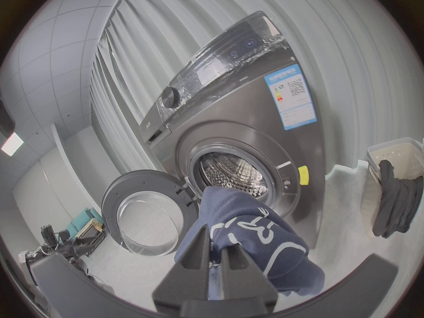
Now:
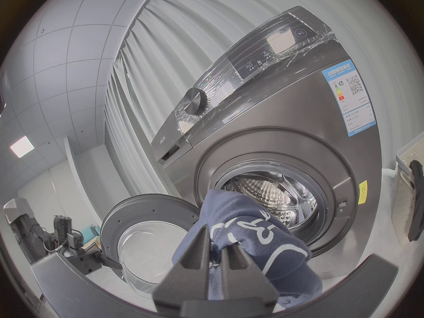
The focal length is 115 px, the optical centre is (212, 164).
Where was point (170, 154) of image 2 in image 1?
[155, 136]
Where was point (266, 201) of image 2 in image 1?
[239, 175]
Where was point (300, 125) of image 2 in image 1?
[245, 119]
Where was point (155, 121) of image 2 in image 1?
[143, 102]
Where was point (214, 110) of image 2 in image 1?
[184, 106]
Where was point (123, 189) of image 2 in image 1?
[112, 167]
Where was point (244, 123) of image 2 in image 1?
[206, 116]
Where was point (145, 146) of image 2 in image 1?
[133, 125]
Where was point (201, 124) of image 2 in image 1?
[176, 115]
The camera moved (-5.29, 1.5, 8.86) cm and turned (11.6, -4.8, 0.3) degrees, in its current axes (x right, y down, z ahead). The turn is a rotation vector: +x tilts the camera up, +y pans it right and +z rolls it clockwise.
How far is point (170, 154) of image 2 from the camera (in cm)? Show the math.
Match in image 1: (155, 136)
Lens distortion: too large to triangulate
Estimated depth: about 36.9 cm
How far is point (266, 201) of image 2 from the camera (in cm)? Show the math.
Match in image 1: (239, 175)
Lens distortion: too large to triangulate
Estimated depth: about 58.6 cm
